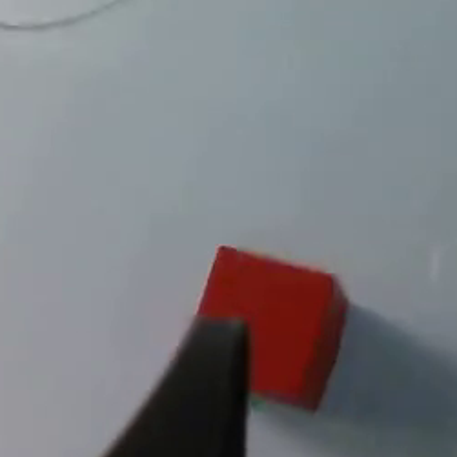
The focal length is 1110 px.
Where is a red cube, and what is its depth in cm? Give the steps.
Location: (281, 324)
Edges: (252, 391), (285, 262)
Size in the image = sqrt((285 - 252)^2 + (391 - 262)^2) = 133 px
Actual size ≈ 5.0 cm
Depth = focal length * actual size / size in the image = 1110 * 5.0 / 133 = 41.7 cm
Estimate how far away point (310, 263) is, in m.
0.490
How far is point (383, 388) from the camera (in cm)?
46.1
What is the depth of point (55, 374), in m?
0.488
